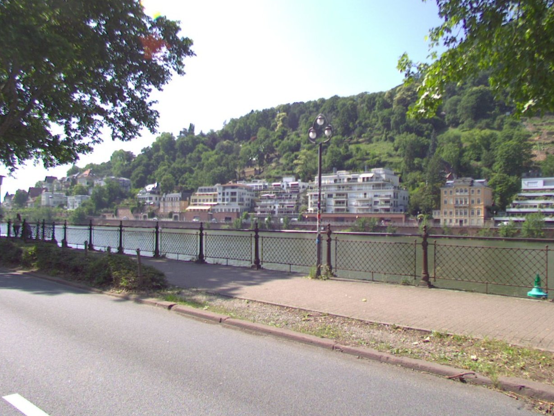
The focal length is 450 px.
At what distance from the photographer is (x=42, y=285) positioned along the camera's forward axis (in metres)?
10.5

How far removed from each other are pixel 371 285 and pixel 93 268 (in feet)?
21.2

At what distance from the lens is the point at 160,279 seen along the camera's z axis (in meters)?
9.85

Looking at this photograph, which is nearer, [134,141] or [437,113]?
[437,113]

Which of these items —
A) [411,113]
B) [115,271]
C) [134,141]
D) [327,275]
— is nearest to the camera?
[411,113]

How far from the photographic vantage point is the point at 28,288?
998 cm

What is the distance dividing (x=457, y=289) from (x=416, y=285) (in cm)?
93

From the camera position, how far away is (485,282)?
8.82 meters

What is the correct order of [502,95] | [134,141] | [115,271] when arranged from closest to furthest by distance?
[502,95] < [115,271] < [134,141]

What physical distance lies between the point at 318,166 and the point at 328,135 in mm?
813

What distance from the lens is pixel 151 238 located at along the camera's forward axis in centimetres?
1642

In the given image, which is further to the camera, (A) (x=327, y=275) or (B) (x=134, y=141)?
(B) (x=134, y=141)

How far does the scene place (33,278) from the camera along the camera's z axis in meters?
11.8

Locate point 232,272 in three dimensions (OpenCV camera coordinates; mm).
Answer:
(-1220, 1733, 12400)

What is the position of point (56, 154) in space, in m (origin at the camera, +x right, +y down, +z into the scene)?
(-16.52, -3.84, 33.46)

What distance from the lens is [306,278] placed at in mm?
11082

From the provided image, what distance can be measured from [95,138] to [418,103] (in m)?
23.4

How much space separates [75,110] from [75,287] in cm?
1774

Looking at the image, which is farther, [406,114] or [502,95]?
[502,95]

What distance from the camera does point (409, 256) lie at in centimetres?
998

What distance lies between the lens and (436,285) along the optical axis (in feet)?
31.7

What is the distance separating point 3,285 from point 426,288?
9.40m

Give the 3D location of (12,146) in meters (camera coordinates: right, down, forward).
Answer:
(-20.80, -4.66, 35.07)
